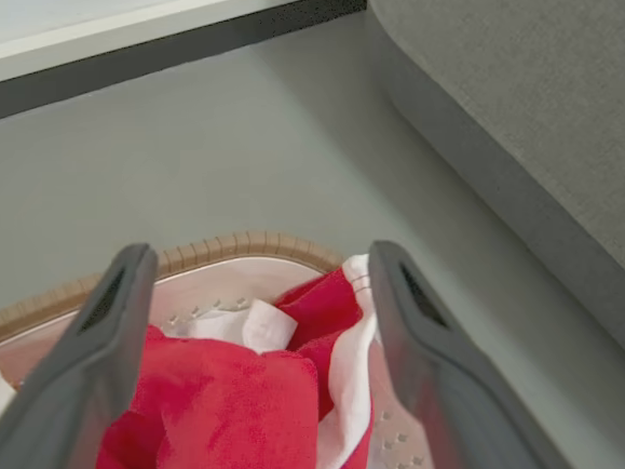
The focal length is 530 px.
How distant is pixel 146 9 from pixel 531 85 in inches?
12.30

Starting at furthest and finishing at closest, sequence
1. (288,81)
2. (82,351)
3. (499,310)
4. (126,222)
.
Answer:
(288,81) > (499,310) > (126,222) > (82,351)

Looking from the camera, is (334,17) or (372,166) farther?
(334,17)

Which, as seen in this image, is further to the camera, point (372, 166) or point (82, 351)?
point (372, 166)

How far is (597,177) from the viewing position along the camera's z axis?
1.202ft

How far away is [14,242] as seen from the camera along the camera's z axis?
0.367 m

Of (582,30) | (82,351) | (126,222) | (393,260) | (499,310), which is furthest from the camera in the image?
(499,310)

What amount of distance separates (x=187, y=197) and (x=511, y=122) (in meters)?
0.255

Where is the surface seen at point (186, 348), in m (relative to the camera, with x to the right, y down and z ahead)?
(-0.044, 0.040, 0.181)

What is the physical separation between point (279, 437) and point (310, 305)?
92 mm

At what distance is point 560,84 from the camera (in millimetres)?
357

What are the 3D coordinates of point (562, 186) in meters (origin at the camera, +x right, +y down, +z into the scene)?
(0.174, -0.034, 0.389)

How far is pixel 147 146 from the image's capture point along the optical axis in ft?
1.475

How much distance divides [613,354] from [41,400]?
1.642 feet

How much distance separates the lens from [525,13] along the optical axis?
0.355 m

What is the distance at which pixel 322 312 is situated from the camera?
26.4 cm

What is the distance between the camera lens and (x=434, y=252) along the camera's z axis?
480mm

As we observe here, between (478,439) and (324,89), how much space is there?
51.6 centimetres

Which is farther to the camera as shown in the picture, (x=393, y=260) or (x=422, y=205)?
(x=422, y=205)

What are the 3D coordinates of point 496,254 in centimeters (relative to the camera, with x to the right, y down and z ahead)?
(16.3, 1.7, 49.7)

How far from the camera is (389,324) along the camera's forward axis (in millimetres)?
94

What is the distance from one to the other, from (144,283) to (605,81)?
33.5cm

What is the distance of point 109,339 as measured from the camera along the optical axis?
0.260 feet
